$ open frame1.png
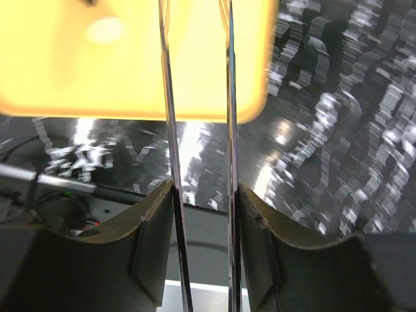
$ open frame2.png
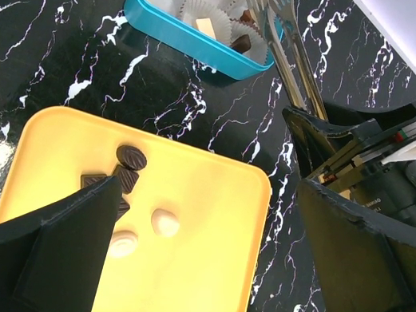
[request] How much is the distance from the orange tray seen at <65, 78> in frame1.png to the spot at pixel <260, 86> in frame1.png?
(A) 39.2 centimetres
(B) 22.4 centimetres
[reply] (B) 22.4 centimetres
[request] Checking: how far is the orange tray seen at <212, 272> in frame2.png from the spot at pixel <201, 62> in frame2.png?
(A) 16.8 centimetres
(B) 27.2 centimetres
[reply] (B) 27.2 centimetres
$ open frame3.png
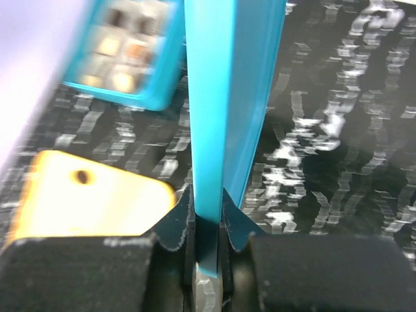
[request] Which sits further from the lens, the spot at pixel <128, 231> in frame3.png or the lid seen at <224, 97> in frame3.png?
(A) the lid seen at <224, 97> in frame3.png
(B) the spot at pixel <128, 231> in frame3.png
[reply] (B) the spot at pixel <128, 231> in frame3.png
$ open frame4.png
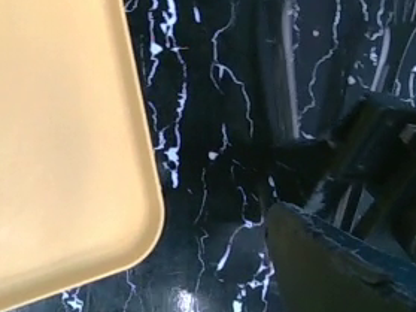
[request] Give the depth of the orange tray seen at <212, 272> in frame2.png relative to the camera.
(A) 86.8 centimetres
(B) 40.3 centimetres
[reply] (B) 40.3 centimetres
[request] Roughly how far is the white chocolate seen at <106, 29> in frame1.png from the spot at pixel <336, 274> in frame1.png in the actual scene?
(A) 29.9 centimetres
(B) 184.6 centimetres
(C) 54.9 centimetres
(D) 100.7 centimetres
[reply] (A) 29.9 centimetres
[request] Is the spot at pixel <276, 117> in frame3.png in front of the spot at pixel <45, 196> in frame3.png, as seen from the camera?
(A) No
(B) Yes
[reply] (B) Yes
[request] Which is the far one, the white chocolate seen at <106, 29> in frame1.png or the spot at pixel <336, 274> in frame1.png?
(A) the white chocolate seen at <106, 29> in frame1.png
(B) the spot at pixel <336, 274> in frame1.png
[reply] (A) the white chocolate seen at <106, 29> in frame1.png
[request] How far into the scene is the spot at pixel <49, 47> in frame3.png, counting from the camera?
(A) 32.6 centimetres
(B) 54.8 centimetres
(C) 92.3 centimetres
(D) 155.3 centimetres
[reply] (B) 54.8 centimetres
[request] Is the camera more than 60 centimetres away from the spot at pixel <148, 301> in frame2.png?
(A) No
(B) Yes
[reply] (A) No
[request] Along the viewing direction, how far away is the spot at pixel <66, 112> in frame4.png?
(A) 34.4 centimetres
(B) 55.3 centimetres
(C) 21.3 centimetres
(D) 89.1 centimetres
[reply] (A) 34.4 centimetres
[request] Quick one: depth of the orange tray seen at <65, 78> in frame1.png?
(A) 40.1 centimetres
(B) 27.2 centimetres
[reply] (B) 27.2 centimetres
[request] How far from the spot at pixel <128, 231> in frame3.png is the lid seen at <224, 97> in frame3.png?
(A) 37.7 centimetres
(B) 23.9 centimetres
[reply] (A) 37.7 centimetres
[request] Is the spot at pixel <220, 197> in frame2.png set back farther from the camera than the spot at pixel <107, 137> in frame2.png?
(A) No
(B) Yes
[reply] (B) Yes
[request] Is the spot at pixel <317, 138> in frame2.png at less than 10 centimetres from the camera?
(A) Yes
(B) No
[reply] (B) No
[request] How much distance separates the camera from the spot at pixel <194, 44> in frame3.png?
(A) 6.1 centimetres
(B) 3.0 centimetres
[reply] (A) 6.1 centimetres
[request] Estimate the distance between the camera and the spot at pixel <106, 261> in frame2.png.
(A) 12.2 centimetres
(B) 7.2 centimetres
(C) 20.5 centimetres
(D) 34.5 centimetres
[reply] (D) 34.5 centimetres
